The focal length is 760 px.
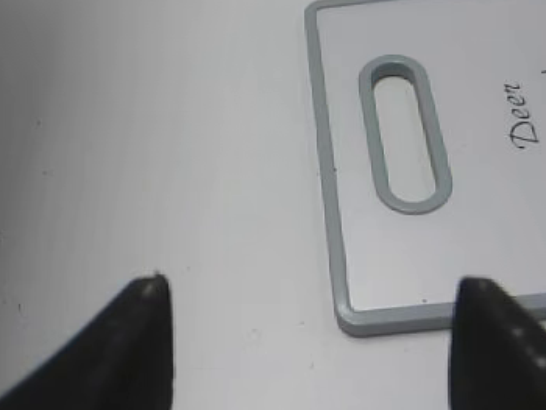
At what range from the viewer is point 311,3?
47.4 cm

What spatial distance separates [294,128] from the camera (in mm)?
427

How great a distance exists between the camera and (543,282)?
14.05 inches

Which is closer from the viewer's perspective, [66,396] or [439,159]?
[66,396]

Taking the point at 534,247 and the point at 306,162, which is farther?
the point at 306,162

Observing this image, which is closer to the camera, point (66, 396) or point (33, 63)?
point (66, 396)

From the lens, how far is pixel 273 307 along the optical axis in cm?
36.9

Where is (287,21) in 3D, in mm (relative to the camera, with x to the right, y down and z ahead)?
(9, -116, 475)

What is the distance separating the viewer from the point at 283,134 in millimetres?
426

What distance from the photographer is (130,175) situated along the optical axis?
0.42m

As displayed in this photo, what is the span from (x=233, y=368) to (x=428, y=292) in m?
0.10

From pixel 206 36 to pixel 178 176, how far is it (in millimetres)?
107

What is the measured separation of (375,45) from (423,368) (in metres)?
0.20

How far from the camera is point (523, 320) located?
10.3cm

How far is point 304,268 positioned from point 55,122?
0.18 m

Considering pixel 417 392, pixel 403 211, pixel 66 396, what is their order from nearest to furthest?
pixel 66 396 < pixel 417 392 < pixel 403 211

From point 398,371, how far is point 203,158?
6.15 inches

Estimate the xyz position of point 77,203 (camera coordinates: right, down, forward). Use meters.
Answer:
(-0.104, -0.001, 0.413)

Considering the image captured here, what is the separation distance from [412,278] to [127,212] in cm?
15.2

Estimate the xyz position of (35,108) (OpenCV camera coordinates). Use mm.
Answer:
(-140, -57, 454)

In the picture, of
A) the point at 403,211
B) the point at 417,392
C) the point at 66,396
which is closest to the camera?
the point at 66,396

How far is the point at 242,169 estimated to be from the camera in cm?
41.5

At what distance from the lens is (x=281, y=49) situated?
1.515 feet
